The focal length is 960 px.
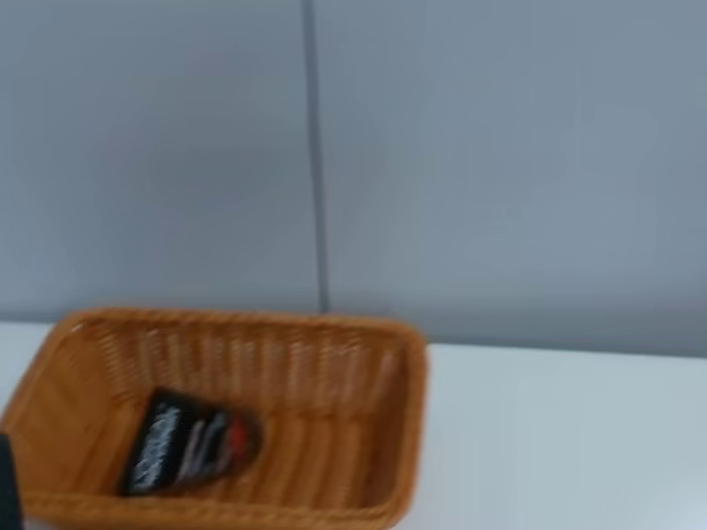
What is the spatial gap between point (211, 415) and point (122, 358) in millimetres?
140

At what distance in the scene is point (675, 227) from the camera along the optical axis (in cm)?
79.3

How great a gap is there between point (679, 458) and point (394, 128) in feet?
1.137

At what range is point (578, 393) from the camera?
32.39 inches

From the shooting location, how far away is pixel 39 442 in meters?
0.712

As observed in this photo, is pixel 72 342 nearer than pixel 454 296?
Yes

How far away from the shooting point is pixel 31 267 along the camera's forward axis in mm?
880

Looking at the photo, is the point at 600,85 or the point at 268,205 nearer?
the point at 600,85

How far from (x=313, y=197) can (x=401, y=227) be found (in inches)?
3.13

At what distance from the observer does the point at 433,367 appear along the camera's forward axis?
0.853m

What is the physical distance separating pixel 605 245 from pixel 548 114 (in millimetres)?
141

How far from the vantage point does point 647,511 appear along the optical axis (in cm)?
72.5

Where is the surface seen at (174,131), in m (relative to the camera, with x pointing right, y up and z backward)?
(-0.142, 0.106, -0.773)

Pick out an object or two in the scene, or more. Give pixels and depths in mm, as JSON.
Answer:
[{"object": "basket", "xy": [197, 524], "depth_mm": 626}, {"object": "packet", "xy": [184, 444], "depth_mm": 663}]

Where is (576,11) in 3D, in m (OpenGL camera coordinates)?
(0.159, 0.179, -0.679)

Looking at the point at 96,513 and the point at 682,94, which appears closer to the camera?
the point at 96,513

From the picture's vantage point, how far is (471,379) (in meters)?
0.839

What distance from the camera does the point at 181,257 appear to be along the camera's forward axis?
859 mm
